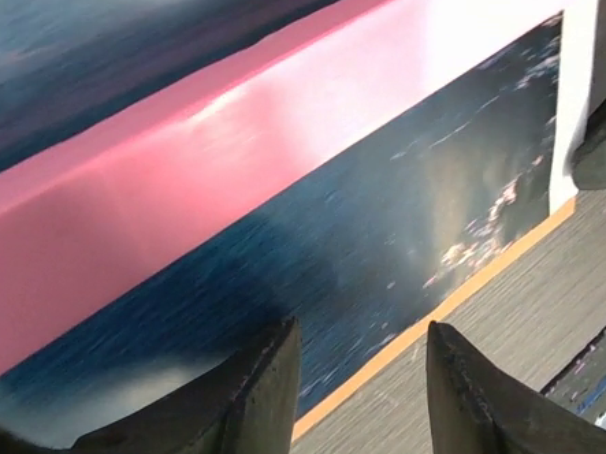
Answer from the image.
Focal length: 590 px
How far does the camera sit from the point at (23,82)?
I'd say 9.1 centimeters.
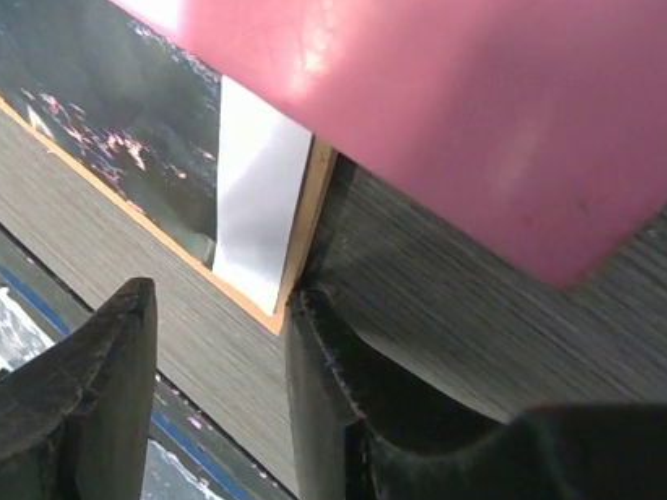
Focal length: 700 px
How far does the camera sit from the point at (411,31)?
I'd say 4.9 centimeters.
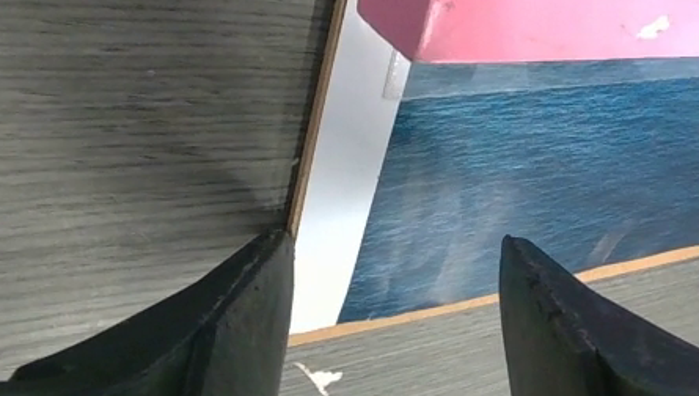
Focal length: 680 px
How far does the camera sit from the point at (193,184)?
I'd say 13.7 centimeters.
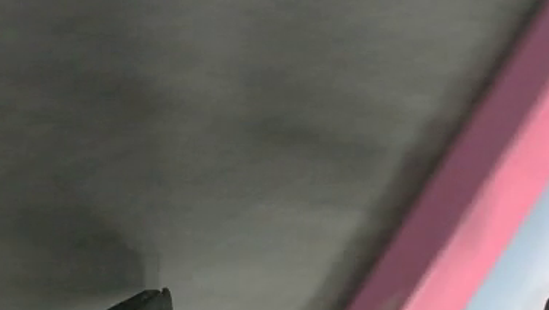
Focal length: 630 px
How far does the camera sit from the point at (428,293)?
I'd say 17.1 centimeters.
